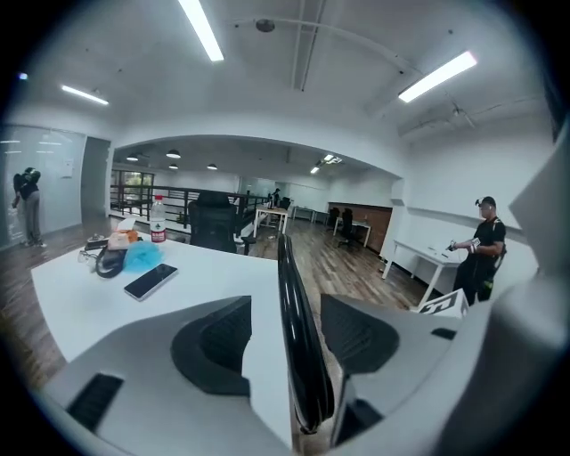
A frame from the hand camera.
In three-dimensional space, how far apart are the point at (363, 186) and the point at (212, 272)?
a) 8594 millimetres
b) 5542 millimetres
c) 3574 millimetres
b
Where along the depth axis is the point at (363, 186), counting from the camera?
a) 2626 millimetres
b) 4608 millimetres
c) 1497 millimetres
b
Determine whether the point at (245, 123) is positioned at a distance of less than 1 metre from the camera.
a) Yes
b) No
b
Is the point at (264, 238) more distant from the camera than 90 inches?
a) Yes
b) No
a
